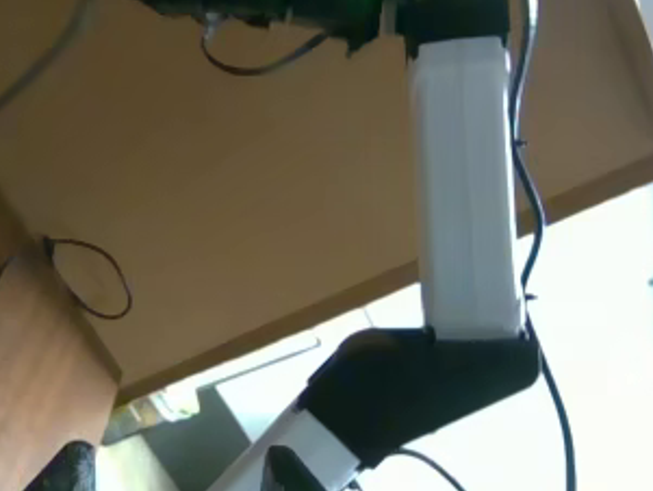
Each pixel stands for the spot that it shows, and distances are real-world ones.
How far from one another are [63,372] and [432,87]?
2.049 ft

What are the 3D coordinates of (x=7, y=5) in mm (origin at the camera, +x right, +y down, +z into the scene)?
(-403, -305, 830)

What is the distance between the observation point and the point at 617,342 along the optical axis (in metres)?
2.650

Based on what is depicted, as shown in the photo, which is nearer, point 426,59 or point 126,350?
point 426,59

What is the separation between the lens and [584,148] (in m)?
0.936

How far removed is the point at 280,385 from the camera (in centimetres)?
280.5

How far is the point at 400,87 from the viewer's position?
0.907 metres

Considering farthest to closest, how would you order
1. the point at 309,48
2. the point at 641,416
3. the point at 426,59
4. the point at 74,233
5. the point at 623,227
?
the point at 641,416
the point at 623,227
the point at 74,233
the point at 309,48
the point at 426,59

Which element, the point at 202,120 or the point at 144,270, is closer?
the point at 202,120

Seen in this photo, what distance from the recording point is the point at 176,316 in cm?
99.2

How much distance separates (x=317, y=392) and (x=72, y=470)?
1.216ft

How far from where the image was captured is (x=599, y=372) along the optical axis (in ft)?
8.808

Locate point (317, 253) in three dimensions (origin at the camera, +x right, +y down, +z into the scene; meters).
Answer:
(-0.016, 0.010, 0.973)

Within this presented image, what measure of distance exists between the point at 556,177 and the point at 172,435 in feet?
7.512

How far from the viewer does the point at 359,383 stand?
1.435 feet

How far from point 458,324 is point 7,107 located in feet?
2.283

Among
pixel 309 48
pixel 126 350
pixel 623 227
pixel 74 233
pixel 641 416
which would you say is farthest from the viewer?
pixel 641 416

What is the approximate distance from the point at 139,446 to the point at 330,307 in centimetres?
208.1

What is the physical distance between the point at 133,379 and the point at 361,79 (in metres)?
0.535

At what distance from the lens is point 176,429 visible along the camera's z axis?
2852 mm

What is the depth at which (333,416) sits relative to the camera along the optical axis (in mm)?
440

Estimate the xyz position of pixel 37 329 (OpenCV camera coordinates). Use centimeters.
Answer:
(-36.1, 10.6, 83.8)

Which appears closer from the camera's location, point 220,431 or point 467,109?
point 467,109
